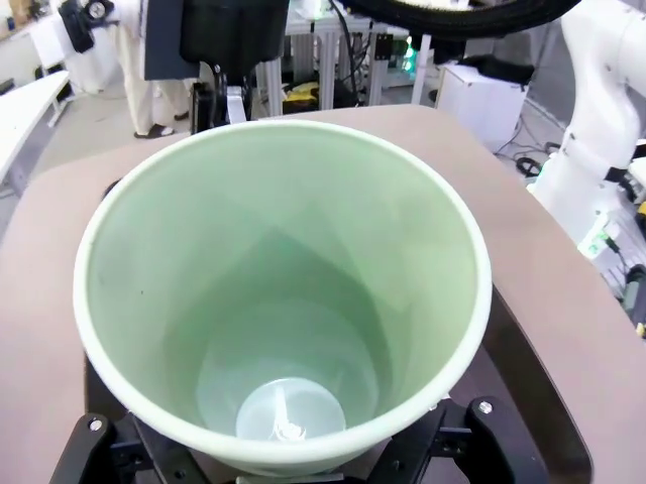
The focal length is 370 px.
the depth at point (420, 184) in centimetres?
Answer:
9.9 centimeters
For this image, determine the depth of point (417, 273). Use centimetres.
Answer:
10.8 centimeters
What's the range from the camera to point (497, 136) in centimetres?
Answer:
187.7 centimeters
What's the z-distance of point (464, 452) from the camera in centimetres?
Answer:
9.0 centimeters
